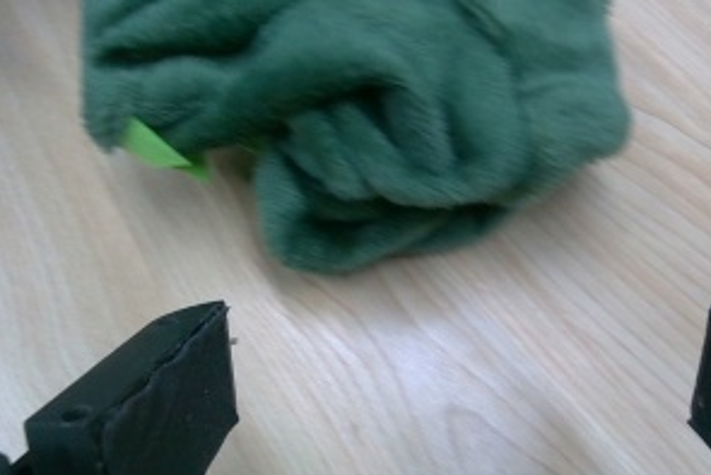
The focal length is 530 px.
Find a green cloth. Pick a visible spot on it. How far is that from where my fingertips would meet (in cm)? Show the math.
Where the fingertips would meet: pixel (459, 319), depth ≈ 11.2 cm
Green cloth: pixel (420, 109), depth ≈ 11.8 cm
Ahead = object depth − fingertip depth = 11.8 − 11.2 = 0.6 cm
Right of the fingertips ≈ -0.8 cm
Down from the fingertips ≈ -4.7 cm
Total distance = √(ahead² + right² + down²) = √(0.6² + (-0.8)² + (-4.7)²) = 4.8 cm
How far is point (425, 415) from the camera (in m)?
0.140
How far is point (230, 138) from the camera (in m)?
0.130
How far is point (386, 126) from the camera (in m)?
0.120
